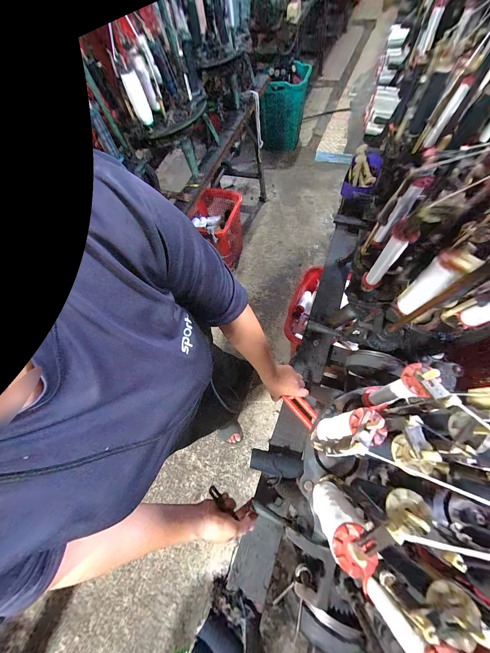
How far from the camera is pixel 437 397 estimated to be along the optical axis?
264 mm

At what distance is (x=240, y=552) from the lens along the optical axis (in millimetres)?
531

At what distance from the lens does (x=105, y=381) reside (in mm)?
213

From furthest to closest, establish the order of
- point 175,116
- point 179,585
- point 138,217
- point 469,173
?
point 179,585 > point 175,116 > point 469,173 > point 138,217

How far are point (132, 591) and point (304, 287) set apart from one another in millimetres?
1528

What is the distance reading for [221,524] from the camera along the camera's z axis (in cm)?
43.9

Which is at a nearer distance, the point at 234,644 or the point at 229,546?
the point at 234,644

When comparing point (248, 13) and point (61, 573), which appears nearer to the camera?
point (61, 573)

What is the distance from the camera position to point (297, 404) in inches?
24.75

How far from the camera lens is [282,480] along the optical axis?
559 mm

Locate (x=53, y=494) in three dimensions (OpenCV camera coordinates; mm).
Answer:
(-166, 145, 198)

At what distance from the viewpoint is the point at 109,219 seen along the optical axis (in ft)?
0.596

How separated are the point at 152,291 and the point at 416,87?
1.009m

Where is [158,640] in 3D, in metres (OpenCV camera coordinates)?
(-0.345, 1.255, 0.912)

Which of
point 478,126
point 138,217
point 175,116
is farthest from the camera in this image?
point 175,116

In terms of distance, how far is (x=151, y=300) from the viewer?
22.8 cm

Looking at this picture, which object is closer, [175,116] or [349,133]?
[175,116]

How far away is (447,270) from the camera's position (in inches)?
14.00

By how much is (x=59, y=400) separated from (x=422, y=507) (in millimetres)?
361

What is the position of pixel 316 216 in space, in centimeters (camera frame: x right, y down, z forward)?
(56.7, -86.7, 180.5)

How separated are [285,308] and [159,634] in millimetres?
1593

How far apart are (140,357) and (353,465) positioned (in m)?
0.391

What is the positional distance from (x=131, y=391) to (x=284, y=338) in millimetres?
1251
